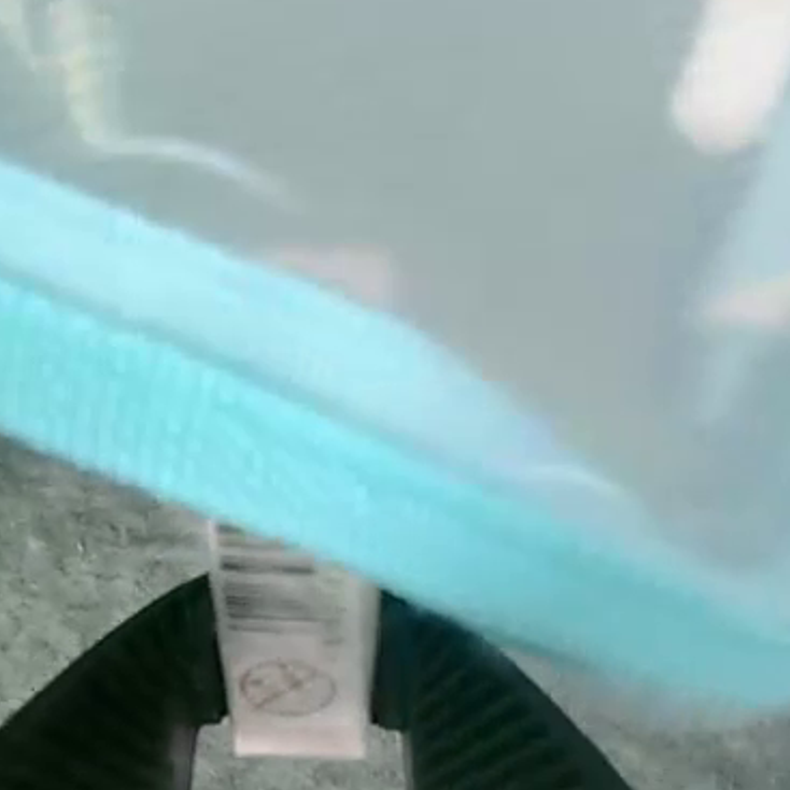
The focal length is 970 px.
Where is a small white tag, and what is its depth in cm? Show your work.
Position in the image: (283, 668)
Opposite edges: (218, 640), (375, 640)
Size in pixels = 375 - 218 = 157 px
Real size ≈ 1.8 cm
Depth = focal length × real size / size in pixels = 970 × 1.8 / 157 = 11.1 cm
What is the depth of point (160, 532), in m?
0.211
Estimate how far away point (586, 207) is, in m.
0.148
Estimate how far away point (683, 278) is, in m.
0.153
